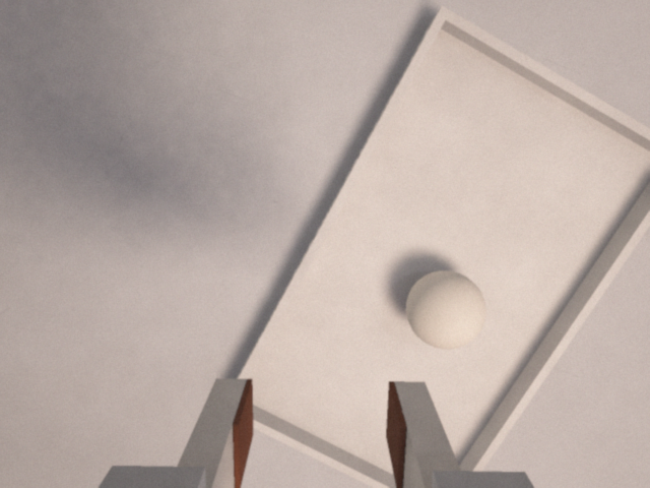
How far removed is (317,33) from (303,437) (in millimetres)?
237

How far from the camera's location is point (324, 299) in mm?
281

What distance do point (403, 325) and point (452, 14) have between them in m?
0.17

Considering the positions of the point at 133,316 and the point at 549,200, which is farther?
the point at 133,316

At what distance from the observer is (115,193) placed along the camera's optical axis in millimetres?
274

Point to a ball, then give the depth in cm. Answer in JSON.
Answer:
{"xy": [446, 309], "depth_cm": 23.8}

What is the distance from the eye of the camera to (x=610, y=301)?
0.28 meters

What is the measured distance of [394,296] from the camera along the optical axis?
28.0 cm

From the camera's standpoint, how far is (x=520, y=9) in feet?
0.83

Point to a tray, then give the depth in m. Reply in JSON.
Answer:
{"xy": [470, 205], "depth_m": 0.269}

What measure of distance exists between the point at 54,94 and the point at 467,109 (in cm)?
23.2

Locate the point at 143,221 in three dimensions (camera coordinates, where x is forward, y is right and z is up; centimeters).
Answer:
(27.7, -10.7, 1.4)

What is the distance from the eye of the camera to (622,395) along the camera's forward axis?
29.3 cm

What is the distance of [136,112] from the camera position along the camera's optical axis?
265mm

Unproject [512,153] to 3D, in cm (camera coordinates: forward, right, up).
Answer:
(26.3, 10.5, 5.1)

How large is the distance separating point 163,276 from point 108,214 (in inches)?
1.90

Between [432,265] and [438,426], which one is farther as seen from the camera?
[432,265]

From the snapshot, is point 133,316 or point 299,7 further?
point 133,316

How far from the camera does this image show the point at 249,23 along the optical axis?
10.07 inches
